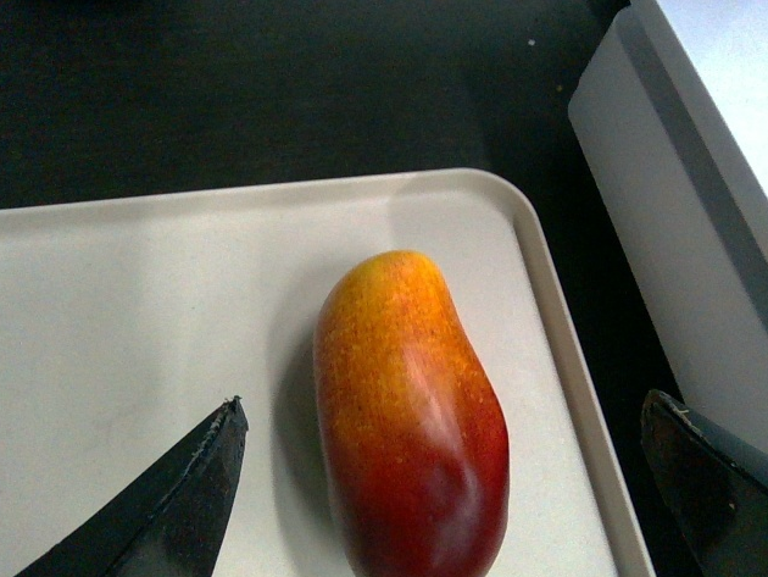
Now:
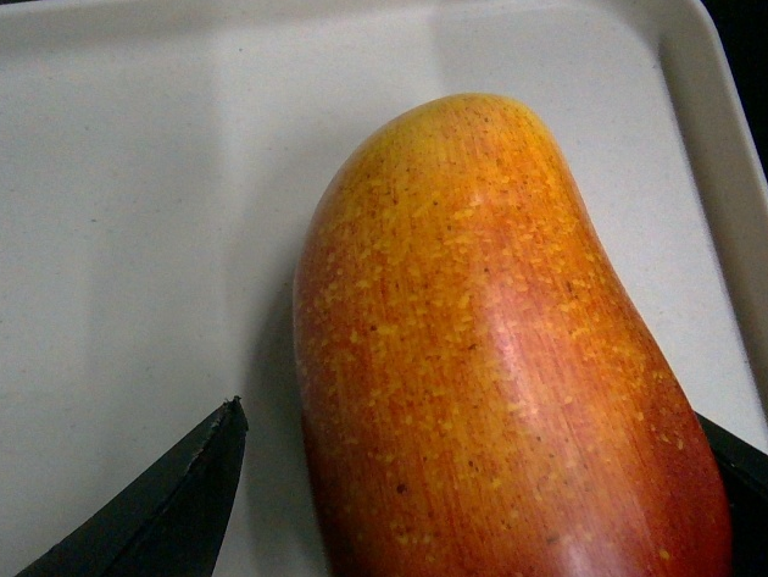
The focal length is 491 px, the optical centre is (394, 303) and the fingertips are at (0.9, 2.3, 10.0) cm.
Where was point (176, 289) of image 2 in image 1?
[239, 345]
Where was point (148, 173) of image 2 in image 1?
[226, 282]
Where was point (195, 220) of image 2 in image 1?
[252, 307]
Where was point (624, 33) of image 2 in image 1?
[494, 214]
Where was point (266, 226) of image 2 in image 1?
[293, 311]
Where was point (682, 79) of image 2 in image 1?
[525, 238]
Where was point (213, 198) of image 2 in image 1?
[263, 296]
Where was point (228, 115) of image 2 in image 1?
[272, 252]
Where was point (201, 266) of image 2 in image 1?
[255, 332]
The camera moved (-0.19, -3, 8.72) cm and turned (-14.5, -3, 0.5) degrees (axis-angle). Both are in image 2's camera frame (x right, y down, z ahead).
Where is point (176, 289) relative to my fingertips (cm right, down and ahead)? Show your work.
Same point in image 1: (239, 345)
Lens distortion: small
Without the rotation = (239, 345) rotated by (14.5, 3, -0.5) degrees = (265, 221)
Disparity in x = 265 - 176 = 89 px
Pixels from centre = 265 - 394 = -129 px
Depth = (focal length × move right - pixels from centre × move ahead) / disparity = (491 × (-0.19) - (-129) × 8.72) / 89 = (-93.29 - (-1124.88)) / 89 = 1031.59 / 89 = 11.6 cm
Right of the camera = (x - centre x) × depth / focal length = (176 - 394) × 11.6 / 491 = -5.2 cm
Down from the camera = (y - centre y) × depth / focal length = (289 - 303) × 11.6 / 491 = -0.3 cm
Offset = (right, down, depth) - fingertips = (-5.2, -0.3, 11.6) - (0.9, 2.3, 10.0) = (-6.1, -2.6, 1.6) cm
Between the fingers? no
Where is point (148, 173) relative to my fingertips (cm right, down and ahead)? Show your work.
Same point in image 1: (226, 282)
Lens distortion: small
Without the rotation = (226, 282) rotated by (14.5, 3, -0.5) degrees = (247, 156)
Disparity in x = 247 - 148 = 99 px
Pixels from centre = 247 - 394 = -147 px
Depth = (focal length × move right - pixels from centre × move ahead) / disparity = (491 × (-0.19) - (-147) × 8.72) / 99 = (-93.29 - (-1281.84)) / 99 = 1188.55 / 99 = 12.0 cm
Right of the camera = (x - centre x) × depth / focal length = (148 - 394) × 12.0 / 491 = -6.0 cm
Down from the camera = (y - centre y) × depth / focal length = (173 - 303) × 12.0 / 491 = -3.2 cm
Offset = (right, down, depth) - fingertips = (-6.0, -3.2, 12.0) - (0.9, 2.3, 10.0) = (-6.9, -5.5, 2.0) cm
Between the fingers? no
